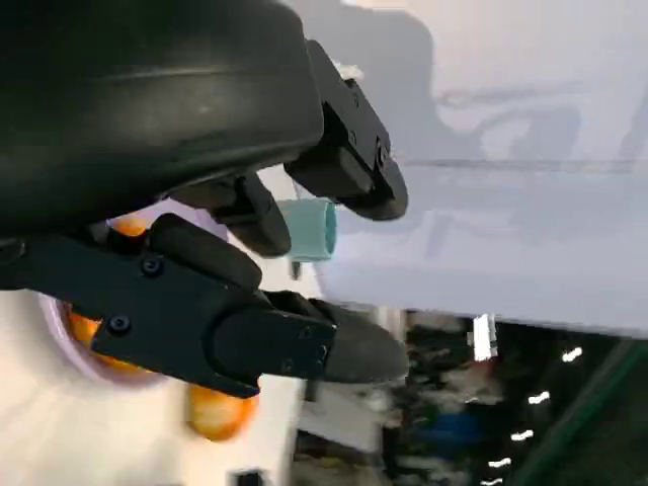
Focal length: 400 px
What depth would a depth sensor at the camera report for the spot at x=399, y=108? Use inches. Digits only.
20
Range to the spot at x=381, y=80? Use inches. Digits only.
19
camera to the spot at x=340, y=49 distance pls
Use inches. Digits only.
19
Is it the spot at x=172, y=427 or the spot at x=528, y=168 that's closer to the camera?
spot at x=172, y=427
Who's closer to the camera, the spot at x=425, y=242 or the spot at x=224, y=408?
spot at x=224, y=408
